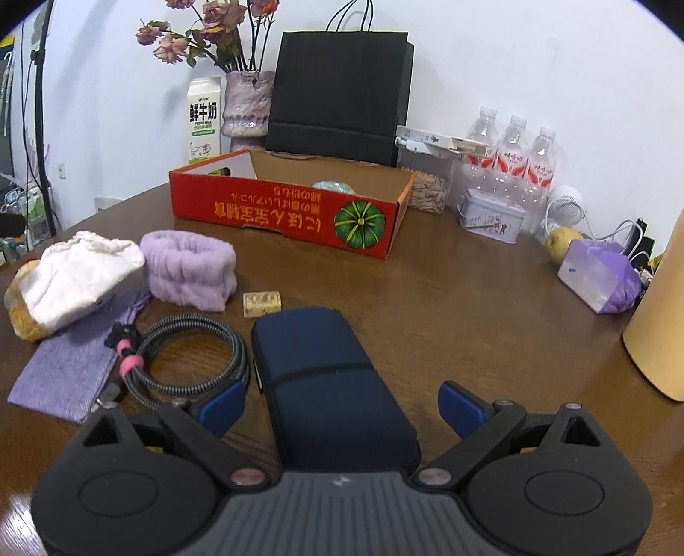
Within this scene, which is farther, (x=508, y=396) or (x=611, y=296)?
(x=611, y=296)

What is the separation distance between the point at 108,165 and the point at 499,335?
4.372 feet

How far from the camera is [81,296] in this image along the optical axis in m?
0.177

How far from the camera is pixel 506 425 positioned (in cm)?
7.4

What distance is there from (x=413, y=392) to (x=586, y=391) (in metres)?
0.175

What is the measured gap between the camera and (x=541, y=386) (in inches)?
8.82

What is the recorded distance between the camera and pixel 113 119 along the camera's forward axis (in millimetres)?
759

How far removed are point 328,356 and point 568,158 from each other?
0.628 metres

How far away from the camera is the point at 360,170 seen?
1.710 ft

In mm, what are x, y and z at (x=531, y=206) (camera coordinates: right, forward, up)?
(359, 510, 195)

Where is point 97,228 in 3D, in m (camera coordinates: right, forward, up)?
(-0.393, 0.385, 0.128)

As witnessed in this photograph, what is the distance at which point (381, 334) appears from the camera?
0.258 meters

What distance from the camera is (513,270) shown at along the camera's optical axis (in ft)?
1.313

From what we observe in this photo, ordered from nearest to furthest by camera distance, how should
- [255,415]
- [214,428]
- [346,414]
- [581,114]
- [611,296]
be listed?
[214,428] < [346,414] < [255,415] < [611,296] < [581,114]

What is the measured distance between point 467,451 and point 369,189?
53.1 cm

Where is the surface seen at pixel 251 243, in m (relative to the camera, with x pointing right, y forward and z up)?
(-0.109, 0.364, 0.077)

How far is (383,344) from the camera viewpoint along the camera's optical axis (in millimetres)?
249

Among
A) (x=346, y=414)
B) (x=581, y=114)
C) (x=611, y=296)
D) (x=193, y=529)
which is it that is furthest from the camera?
(x=581, y=114)

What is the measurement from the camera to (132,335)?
0.186 metres

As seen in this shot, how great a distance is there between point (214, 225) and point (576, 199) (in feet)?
2.028

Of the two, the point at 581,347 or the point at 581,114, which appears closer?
the point at 581,347

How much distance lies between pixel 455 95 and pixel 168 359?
2.093 feet

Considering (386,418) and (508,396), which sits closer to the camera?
(386,418)
